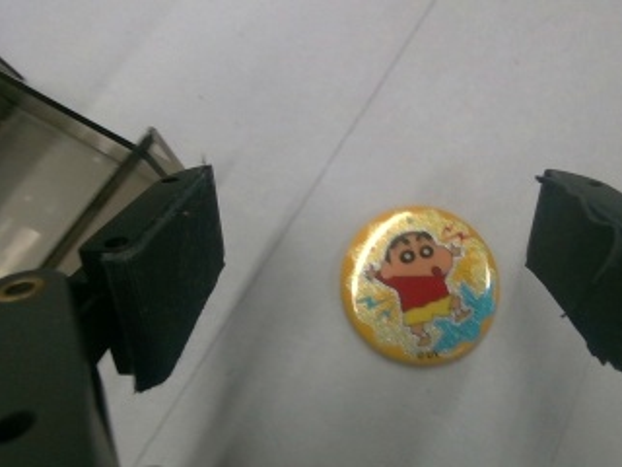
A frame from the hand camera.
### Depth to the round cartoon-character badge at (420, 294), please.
4 in

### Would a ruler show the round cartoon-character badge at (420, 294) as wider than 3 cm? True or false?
true

